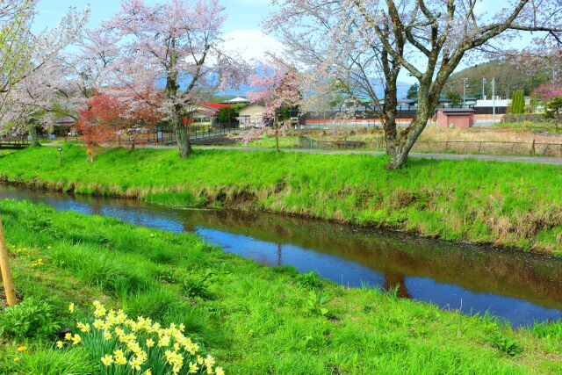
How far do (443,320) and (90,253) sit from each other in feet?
19.1

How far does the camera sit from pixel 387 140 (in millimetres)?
17156

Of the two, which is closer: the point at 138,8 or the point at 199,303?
the point at 199,303

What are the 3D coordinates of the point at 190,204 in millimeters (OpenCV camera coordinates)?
(-4385, 805, 19312)

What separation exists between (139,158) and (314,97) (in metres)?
14.5

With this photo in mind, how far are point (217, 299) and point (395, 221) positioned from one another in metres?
9.85

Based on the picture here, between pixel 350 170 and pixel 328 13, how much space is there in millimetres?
6531

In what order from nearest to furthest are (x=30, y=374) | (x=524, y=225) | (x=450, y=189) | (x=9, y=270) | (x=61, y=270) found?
(x=30, y=374) → (x=9, y=270) → (x=61, y=270) → (x=524, y=225) → (x=450, y=189)

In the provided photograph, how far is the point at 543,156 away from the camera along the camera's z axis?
18047 millimetres

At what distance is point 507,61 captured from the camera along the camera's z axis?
16.1 m

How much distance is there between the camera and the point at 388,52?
1449 centimetres

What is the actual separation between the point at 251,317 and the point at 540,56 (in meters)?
15.0

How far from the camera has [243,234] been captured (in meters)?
14.6

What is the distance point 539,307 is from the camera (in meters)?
8.61

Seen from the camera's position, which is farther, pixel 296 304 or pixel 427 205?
pixel 427 205

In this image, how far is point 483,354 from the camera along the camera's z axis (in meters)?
5.02

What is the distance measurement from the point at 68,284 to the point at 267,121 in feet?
75.2

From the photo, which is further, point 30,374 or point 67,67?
point 67,67

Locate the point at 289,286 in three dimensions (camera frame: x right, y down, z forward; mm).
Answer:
(160, 1909, 7699)

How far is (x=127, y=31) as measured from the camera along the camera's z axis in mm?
22500

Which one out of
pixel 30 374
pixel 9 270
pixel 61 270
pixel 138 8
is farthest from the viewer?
pixel 138 8

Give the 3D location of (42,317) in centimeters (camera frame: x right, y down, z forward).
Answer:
(-224, 122, 376)

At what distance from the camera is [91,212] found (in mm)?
17953
